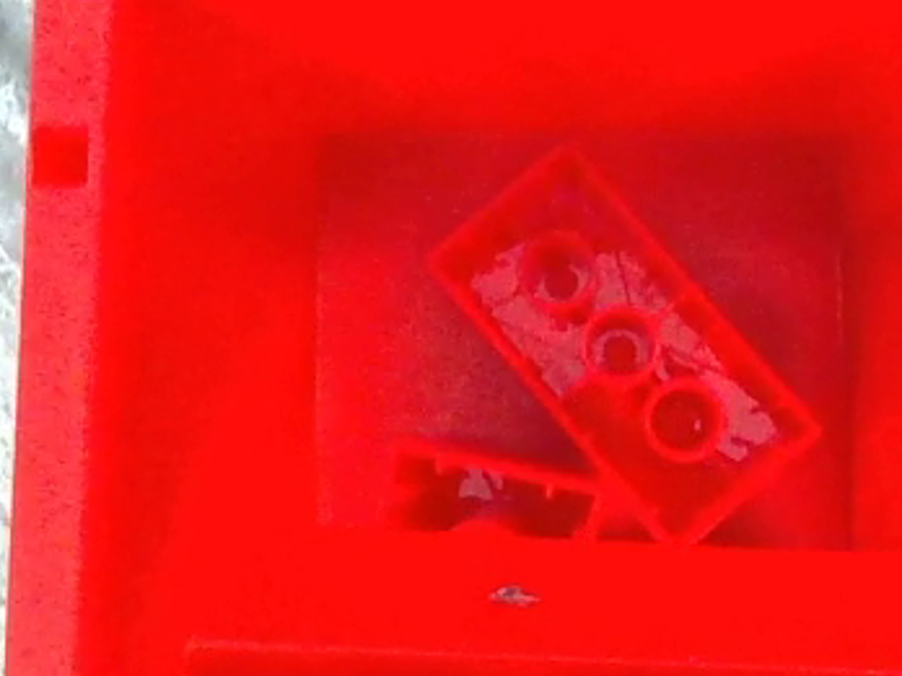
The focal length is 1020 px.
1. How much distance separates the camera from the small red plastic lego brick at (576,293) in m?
0.172 metres
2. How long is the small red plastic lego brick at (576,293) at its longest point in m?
0.065 metres
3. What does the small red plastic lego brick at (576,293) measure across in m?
0.031 metres
